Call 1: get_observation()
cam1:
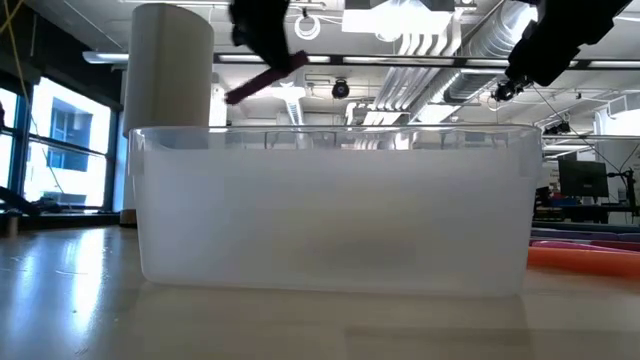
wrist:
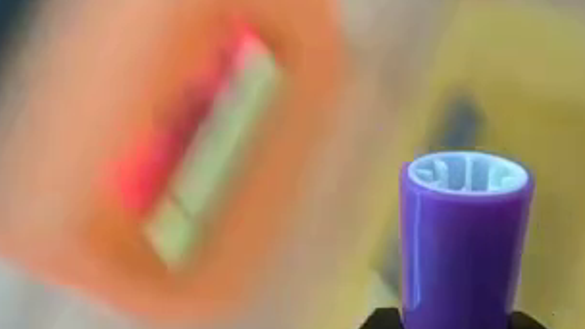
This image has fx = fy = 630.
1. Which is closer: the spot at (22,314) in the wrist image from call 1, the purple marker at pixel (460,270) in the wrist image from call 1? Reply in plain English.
The purple marker at pixel (460,270) in the wrist image from call 1.
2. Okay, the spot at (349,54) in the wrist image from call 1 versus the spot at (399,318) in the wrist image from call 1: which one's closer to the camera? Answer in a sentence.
That's the spot at (399,318) in the wrist image from call 1.
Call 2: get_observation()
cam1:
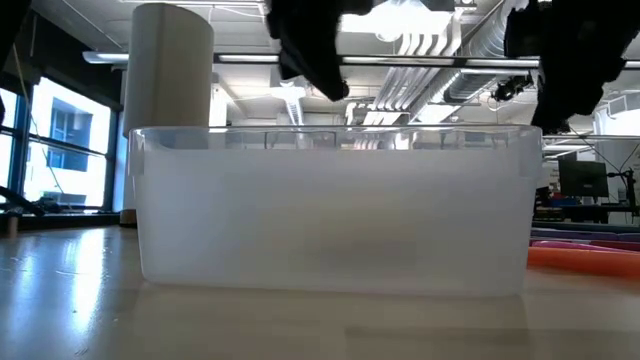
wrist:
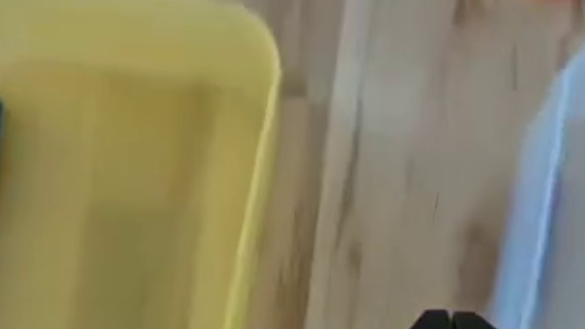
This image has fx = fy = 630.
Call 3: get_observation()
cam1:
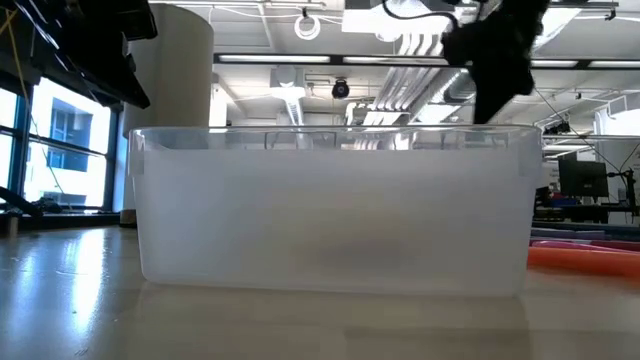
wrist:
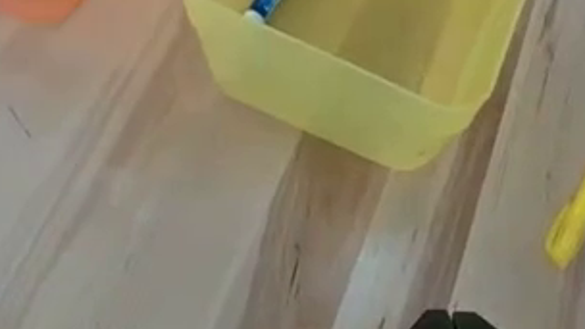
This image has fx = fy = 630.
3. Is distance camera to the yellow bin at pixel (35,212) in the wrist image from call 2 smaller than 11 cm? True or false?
False.
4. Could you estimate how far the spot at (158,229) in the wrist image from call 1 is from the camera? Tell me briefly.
34.6 cm or so.
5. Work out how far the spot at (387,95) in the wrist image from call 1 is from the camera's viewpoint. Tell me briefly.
Approximately 33.6 cm.
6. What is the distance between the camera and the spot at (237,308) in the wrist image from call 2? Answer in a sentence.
The depth is 24.0 cm.
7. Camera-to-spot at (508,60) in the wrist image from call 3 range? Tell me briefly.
32.5 cm from the camera.
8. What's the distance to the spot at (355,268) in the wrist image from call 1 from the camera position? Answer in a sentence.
I'd estimate 31.2 cm.
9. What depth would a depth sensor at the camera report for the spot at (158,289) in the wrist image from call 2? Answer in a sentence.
I'd say 24.4 cm.
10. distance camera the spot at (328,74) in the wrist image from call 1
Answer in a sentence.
Its depth is about 32.4 cm.
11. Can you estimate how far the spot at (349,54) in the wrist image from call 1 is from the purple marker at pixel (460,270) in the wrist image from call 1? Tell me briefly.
Best guess: 28.0 cm.
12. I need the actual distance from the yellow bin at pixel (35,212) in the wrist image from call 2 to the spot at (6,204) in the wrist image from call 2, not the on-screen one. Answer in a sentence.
The distance is about 1.1 cm.
